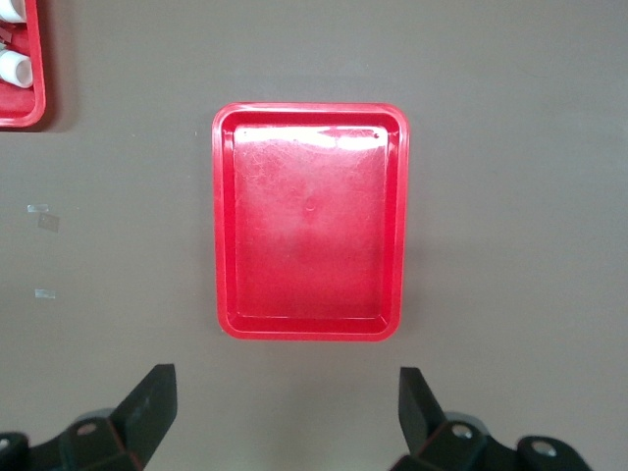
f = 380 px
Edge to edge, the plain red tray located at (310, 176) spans 0.264 m.
